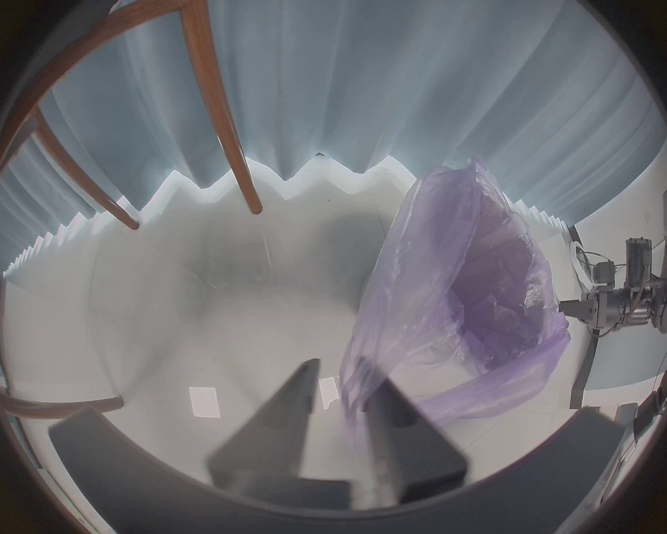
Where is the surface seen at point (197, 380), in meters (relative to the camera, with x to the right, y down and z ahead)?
(-0.268, 0.222, 0.265)

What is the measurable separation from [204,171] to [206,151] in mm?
51

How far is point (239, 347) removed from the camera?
1.002 feet

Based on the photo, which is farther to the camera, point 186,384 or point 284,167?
point 284,167

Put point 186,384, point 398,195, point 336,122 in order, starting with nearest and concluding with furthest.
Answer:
point 186,384, point 336,122, point 398,195

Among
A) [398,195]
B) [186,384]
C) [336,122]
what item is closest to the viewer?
[186,384]

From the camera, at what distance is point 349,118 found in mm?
327

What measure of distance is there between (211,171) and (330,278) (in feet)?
1.273

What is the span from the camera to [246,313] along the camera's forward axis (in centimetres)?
33.1

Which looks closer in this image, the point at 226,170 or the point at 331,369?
the point at 331,369

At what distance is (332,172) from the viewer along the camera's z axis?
0.499m

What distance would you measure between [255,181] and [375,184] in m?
0.349

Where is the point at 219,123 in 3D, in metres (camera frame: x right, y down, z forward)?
(-0.163, -0.206, 0.185)

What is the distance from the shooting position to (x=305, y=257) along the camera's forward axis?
39.2cm

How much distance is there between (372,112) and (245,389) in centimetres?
59.5

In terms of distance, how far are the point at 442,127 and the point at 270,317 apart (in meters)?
0.591

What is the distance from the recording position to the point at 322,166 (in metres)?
0.503

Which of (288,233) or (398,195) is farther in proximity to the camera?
(398,195)

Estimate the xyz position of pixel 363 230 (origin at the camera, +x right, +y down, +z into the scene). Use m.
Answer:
(0.074, -0.094, 0.440)

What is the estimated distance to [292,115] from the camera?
0.943 ft

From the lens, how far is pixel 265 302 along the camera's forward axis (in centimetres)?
34.4

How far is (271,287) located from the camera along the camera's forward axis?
0.357 m

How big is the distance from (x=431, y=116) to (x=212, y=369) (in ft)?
2.438
